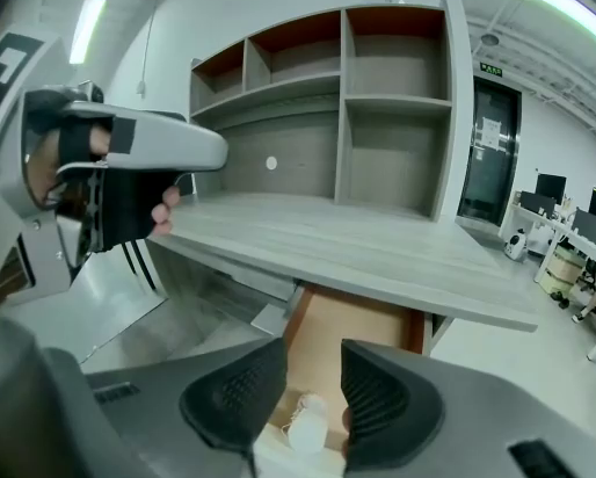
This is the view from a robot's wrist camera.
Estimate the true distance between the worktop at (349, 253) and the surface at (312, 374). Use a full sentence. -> A string stretched from the worktop at (349, 253) to the surface at (312, 374) would measure 17.8 centimeters.
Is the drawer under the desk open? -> Yes, it is open.
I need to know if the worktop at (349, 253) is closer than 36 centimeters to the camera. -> yep
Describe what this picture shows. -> A gripper with two black fingers is in front of a grey wood-look desk with shelves above it and a pulled-out drawer holding a whitish object, while a hand holding another device is on the left and an office is in the background.
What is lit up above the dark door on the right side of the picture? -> A green sign
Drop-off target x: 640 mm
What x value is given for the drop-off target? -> 640 mm
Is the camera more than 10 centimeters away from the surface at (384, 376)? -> nope
